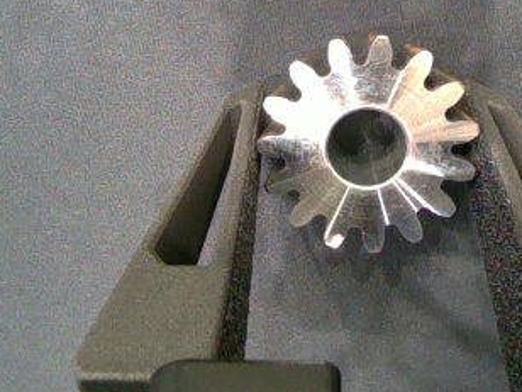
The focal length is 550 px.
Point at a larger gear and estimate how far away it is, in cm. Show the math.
Pixel: (368, 163)
Edges: (360, 230), (376, 36)
Span in the image = sqrt((376 - 360)^2 + (230 - 36)^2) = 195 px
Actual span: about 3.6 cm
Distance from the camera = focal length * actual span / span in the image = 550 * 3.6 / 195 = 10.2 cm
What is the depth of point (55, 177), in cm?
13.7
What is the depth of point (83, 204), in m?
0.138
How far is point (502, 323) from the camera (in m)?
0.092
